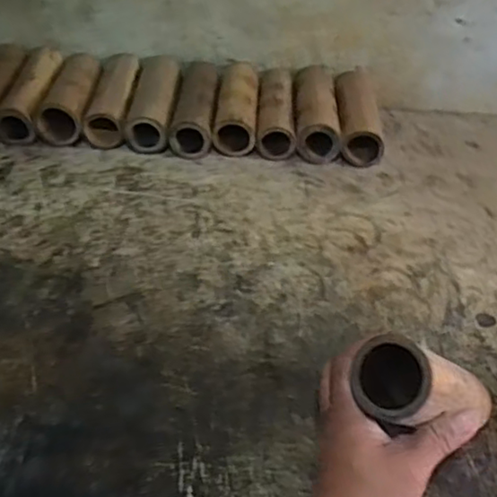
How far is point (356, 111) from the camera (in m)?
0.858
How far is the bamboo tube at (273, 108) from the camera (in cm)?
88.8
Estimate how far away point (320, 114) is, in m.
0.859
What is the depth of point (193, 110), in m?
0.853
